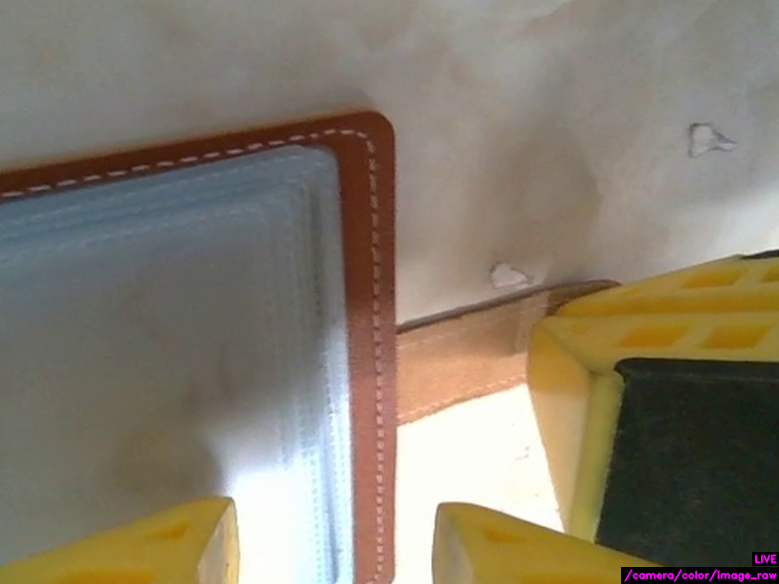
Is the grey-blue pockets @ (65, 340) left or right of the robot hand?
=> left
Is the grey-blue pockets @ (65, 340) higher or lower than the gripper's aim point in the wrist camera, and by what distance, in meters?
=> up: 0.034 m
